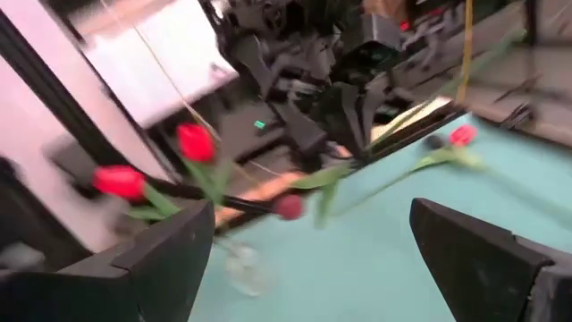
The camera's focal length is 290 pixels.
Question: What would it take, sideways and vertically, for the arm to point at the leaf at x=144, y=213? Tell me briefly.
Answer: Go 0.199 m to the left and 0.135 m down.

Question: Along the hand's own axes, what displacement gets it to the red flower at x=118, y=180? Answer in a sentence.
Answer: Move 0.205 m to the left, 0.077 m down and 0.198 m forward.

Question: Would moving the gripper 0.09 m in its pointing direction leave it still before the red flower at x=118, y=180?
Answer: yep

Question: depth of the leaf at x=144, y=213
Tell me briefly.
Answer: Depth: 0.368 m.

